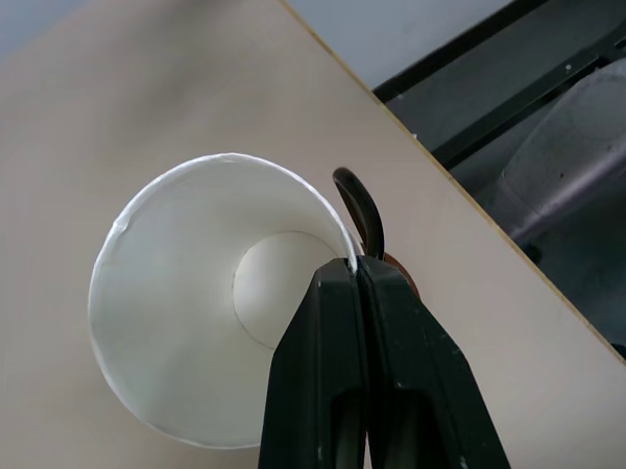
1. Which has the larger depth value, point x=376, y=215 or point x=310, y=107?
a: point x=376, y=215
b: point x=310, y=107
b
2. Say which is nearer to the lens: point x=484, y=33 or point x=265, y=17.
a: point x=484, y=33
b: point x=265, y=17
b
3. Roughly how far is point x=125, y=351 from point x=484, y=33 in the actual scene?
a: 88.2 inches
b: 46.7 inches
b
